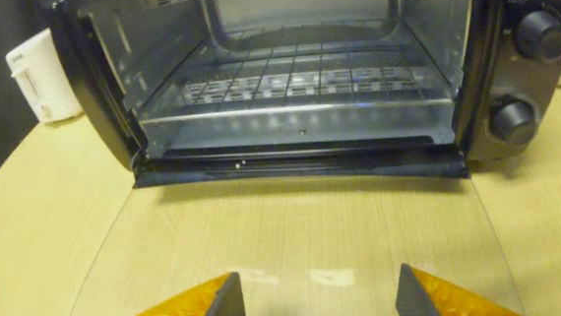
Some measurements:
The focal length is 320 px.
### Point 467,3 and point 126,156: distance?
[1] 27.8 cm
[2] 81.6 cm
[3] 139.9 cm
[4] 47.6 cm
1

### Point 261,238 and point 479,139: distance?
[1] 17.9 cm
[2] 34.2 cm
1

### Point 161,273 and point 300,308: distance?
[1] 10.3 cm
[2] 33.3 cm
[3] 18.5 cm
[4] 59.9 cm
1

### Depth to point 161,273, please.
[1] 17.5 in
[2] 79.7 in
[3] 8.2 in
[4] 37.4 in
3

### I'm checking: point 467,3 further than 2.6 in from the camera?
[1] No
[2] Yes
2

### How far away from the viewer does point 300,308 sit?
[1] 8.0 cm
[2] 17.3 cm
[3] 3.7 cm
2

